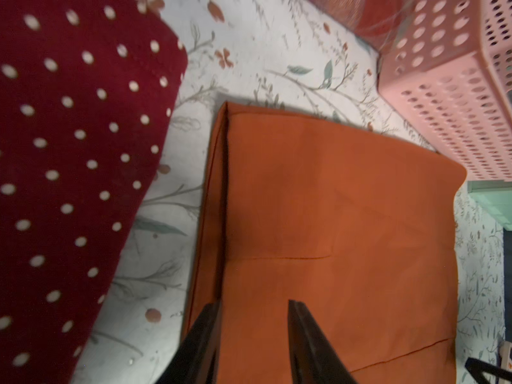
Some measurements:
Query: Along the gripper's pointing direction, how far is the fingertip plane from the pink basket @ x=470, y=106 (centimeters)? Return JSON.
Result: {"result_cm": 16.4}
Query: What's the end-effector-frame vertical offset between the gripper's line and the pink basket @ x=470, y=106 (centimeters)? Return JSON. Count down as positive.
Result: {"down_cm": -6.3}
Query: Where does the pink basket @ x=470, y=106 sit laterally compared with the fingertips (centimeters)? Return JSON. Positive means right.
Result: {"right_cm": 21.9}
